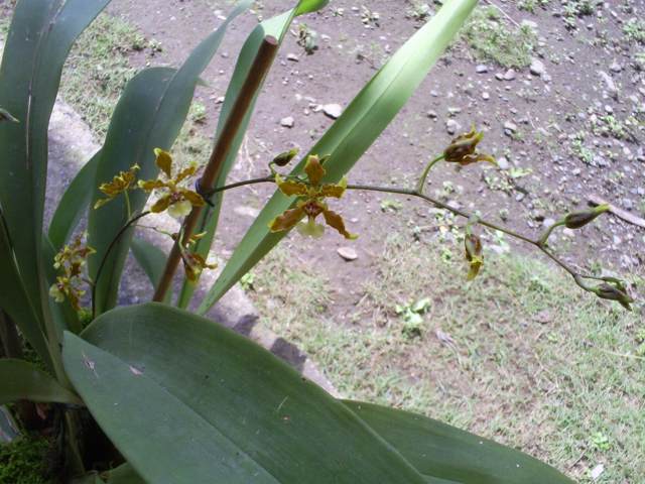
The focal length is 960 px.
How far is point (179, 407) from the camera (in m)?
0.550
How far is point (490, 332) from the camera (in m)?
1.217
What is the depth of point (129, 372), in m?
0.570
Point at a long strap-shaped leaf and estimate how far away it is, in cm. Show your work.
Location: (74, 204)
Edges: (53, 246), (99, 151)
Size in the image = √((99 − 53)² + (246 − 151)²) = 106 px
True size ≈ 8.9 cm
Distance = focal length × true size / size in the image = 960 × 8.9 / 106 = 80.6 cm
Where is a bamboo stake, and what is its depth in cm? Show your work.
Location: (221, 152)
Edges: (156, 299), (273, 37)
Size in the image = √((273 − 156)² + (299 − 37)²) = 287 px
True size ≈ 18.2 cm
Distance = focal length × true size / size in the image = 960 × 18.2 / 287 = 60.9 cm
